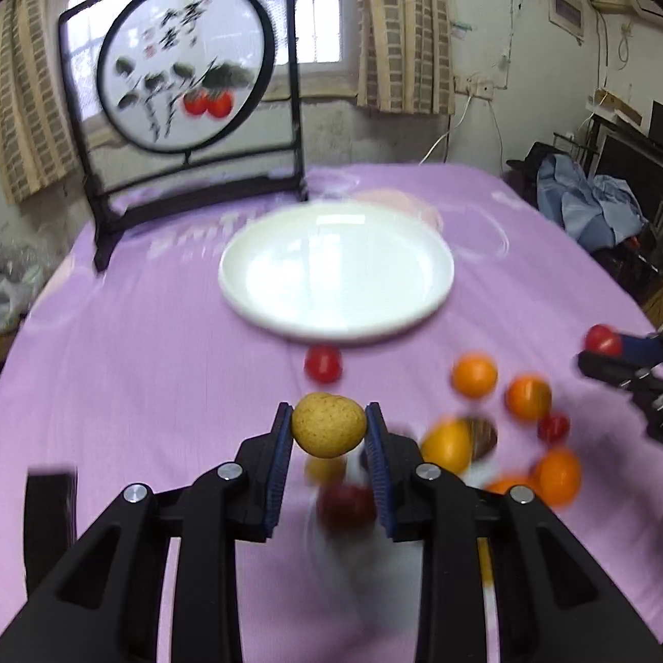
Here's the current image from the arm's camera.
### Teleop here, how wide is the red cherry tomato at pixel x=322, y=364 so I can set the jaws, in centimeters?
2.9

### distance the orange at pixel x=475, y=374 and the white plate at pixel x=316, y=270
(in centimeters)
21.0

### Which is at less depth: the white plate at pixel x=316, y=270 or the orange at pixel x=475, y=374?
orange

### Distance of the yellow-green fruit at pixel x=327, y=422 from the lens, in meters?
0.105

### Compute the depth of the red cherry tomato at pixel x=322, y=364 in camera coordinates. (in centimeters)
24.0

